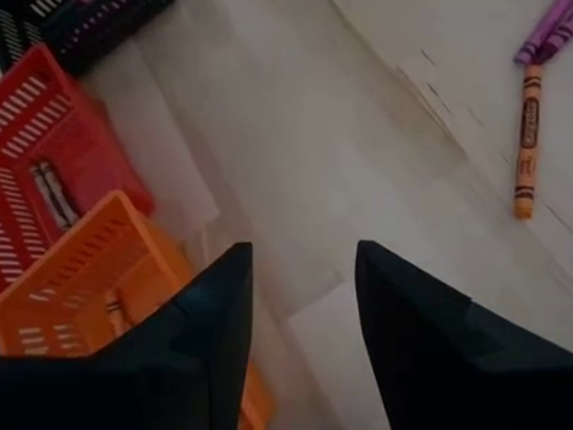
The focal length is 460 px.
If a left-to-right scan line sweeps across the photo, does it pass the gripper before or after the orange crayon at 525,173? before
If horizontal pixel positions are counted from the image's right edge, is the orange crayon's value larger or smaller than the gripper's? smaller
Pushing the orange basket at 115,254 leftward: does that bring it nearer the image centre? no
